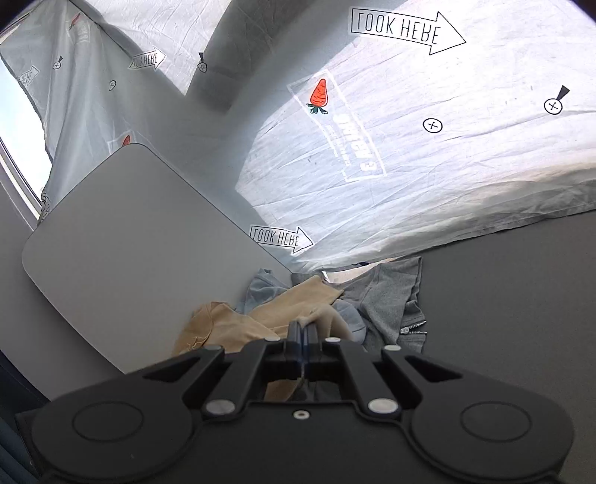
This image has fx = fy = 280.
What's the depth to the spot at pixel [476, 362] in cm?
About 26.5 centimeters.

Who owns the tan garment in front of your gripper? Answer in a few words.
Can't tell from the photo.

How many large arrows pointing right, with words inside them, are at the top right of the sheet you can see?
There is one large arrow at the top right.

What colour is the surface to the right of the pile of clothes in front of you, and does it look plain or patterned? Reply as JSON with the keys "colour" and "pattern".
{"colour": "dark grey", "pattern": "plain"}

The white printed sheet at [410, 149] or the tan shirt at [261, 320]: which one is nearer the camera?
The nearer one is the white printed sheet.

